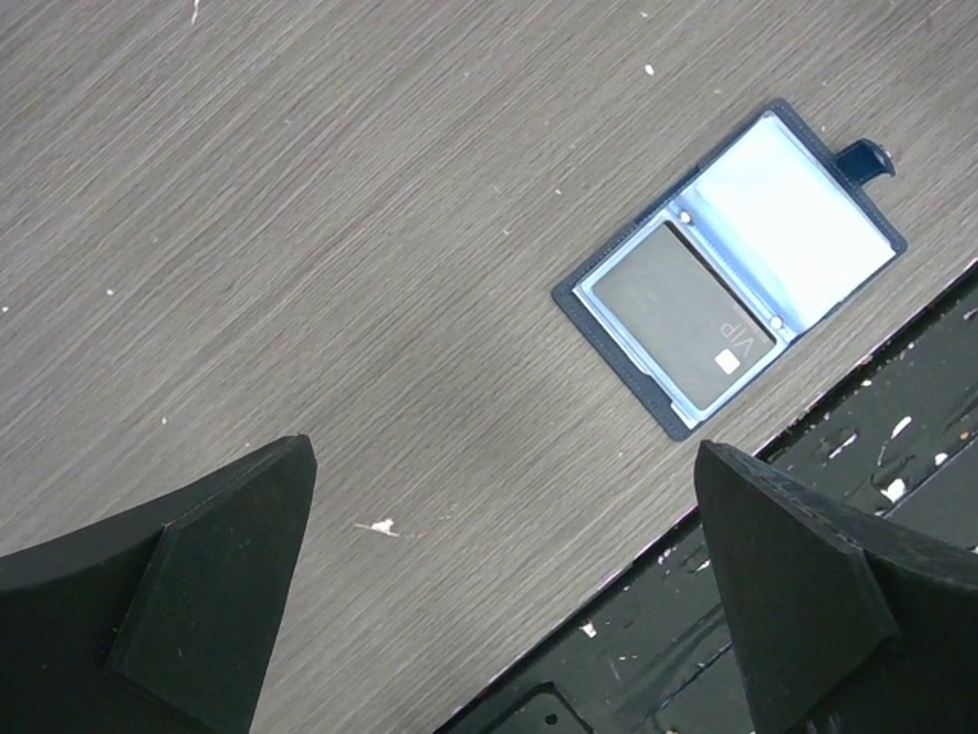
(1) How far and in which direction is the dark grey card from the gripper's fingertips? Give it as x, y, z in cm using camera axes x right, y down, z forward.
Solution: [8.4, -4.6, 18.6]
